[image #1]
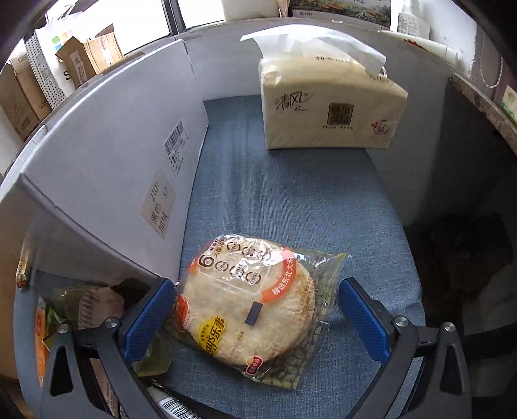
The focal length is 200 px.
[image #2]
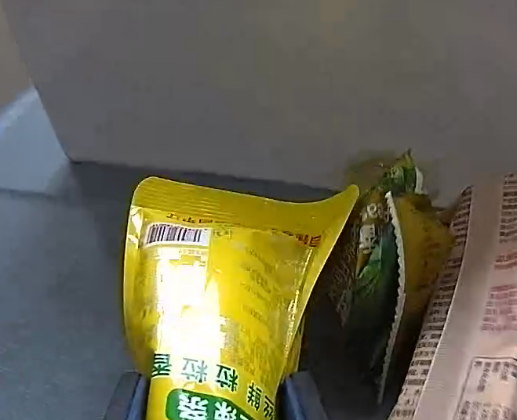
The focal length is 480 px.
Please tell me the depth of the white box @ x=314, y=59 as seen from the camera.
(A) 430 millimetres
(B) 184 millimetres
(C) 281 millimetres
B

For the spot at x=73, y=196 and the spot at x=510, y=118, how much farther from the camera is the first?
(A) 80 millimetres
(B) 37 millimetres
A

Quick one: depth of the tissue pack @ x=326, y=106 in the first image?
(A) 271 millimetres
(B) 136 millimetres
B

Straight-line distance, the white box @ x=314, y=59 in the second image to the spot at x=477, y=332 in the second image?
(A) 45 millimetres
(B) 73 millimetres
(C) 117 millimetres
C

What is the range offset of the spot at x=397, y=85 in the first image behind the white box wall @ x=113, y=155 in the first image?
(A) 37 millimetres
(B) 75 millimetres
A

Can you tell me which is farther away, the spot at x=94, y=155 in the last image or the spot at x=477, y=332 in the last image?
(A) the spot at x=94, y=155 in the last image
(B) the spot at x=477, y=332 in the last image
A

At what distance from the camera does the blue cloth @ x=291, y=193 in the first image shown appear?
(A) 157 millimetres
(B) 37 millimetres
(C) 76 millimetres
A

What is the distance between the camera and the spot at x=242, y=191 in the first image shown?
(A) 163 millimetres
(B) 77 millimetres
A

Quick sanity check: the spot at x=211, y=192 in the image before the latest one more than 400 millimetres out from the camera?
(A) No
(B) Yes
A

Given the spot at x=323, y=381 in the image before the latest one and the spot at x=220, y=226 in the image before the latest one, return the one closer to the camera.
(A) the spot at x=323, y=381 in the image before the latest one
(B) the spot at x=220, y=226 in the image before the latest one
A

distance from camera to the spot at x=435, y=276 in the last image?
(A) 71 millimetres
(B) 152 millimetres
B

